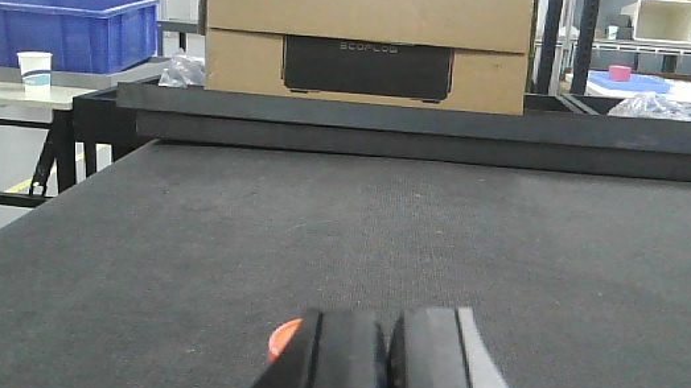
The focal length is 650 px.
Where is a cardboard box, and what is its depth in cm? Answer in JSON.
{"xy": [422, 29], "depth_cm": 90.6}
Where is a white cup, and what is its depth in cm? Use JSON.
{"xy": [35, 64], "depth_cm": 133.4}
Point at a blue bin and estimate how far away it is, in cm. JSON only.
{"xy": [95, 33], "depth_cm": 140.3}
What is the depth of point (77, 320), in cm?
45.7
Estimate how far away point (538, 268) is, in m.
0.60
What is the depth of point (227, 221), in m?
0.66
